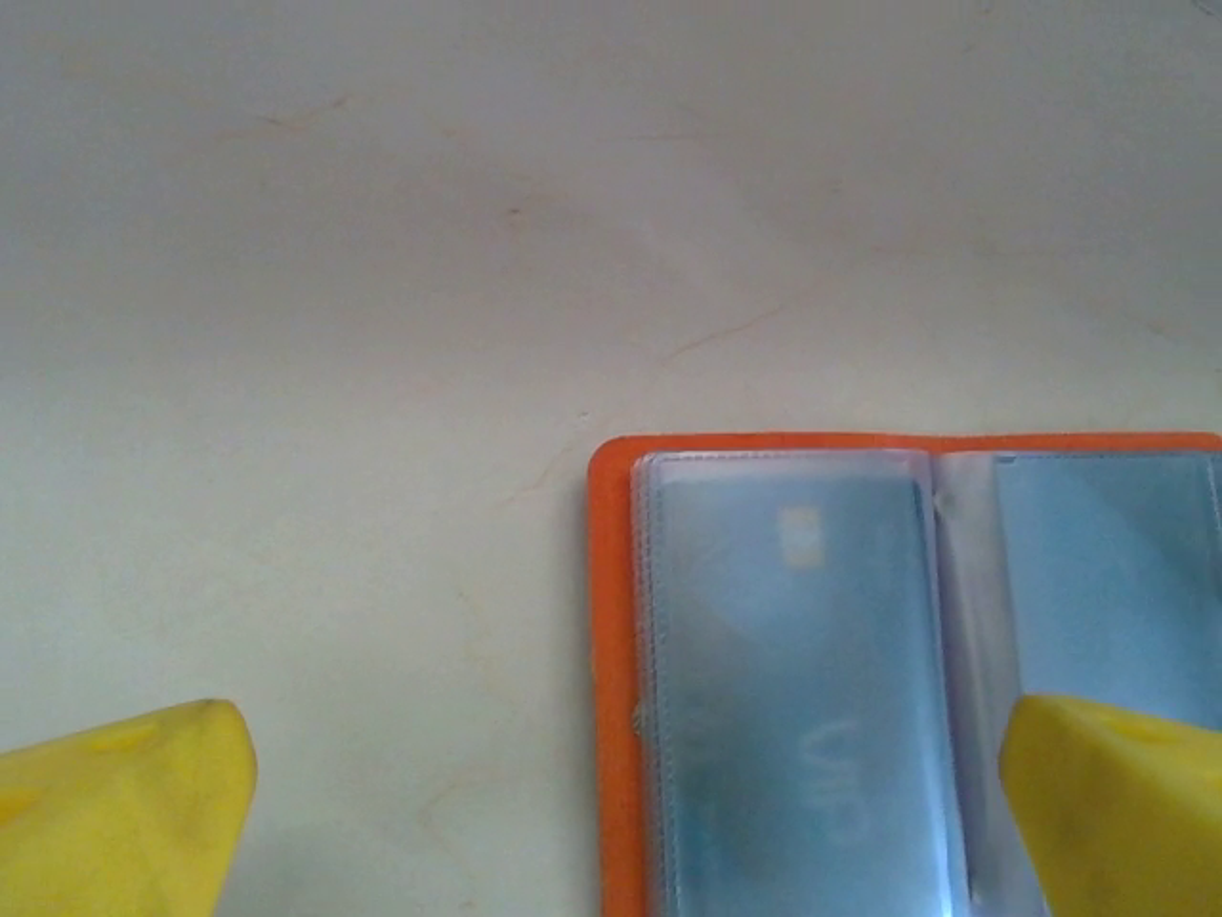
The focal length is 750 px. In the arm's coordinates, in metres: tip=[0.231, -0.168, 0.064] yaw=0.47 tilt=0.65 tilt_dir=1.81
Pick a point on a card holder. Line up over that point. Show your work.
Card holder: at (795, 730)
Where the gripper would land: (577, 689)
Gap right in the image ~ 0.035 m
Gap up in the image ~ -0.006 m
Image right, in the arm's axes = (cos(yaw), sin(yaw)) = (cos(0.47), sin(0.47)) = (0.892, 0.453)
Image up, in the arm's axes = (-sin(yaw), cos(yaw)) = (-0.453, 0.892)
Move = gap right * image right + gap up * image up = 0.035 * (0.892, 0.453) + (-0.006) * (-0.453, 0.892) = (0.034, 0.011) m
New position = tip + move = (0.231, -0.168) + (0.034, 0.011) = (0.265, -0.157) m
Distance to move = sqrt(0.034**2 + 0.011**2) = 0.036 m
Lined up before the move (within 0.02 m)? 0.036 >= 0.02, so no
